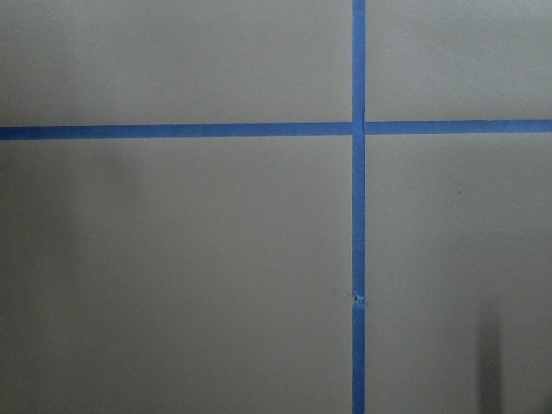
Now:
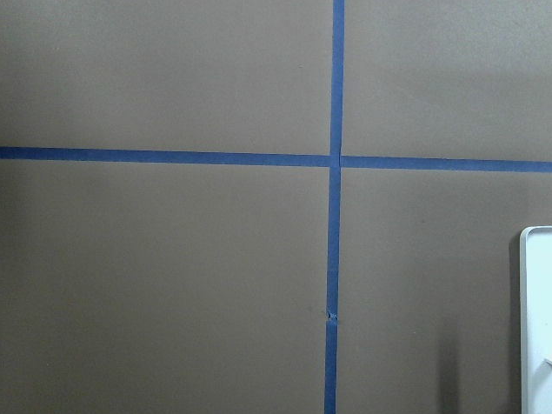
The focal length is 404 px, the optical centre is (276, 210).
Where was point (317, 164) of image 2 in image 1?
[338, 132]
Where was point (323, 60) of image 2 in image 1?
[342, 14]
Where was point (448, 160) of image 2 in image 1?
[488, 122]
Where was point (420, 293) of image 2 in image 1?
[457, 272]
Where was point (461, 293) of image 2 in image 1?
[503, 271]
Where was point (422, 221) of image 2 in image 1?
[459, 192]
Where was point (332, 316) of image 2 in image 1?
[359, 298]
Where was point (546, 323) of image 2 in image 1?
out of view
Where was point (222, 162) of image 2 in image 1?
[234, 134]
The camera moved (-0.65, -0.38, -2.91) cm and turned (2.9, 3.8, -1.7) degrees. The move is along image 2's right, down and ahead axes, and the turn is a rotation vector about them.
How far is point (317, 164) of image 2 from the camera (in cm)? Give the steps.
Same point in image 1: (338, 132)
Lens distortion: small
With the camera's turn undone = (338, 132) rotated by (-2.9, -3.8, 1.7) degrees = (312, 155)
Parallax in y = 155 - 164 = -9 px, too small to triangulate
Estimated depth ≈ 34.5 cm
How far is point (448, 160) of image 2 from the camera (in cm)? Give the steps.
Same point in image 1: (488, 122)
Lens distortion: small
With the camera's turn undone = (488, 122) rotated by (-2.9, -3.8, 1.7) degrees = (455, 151)
Parallax in y = 151 - 160 = -9 px, too small to triangulate
Estimated depth ≈ 35.2 cm
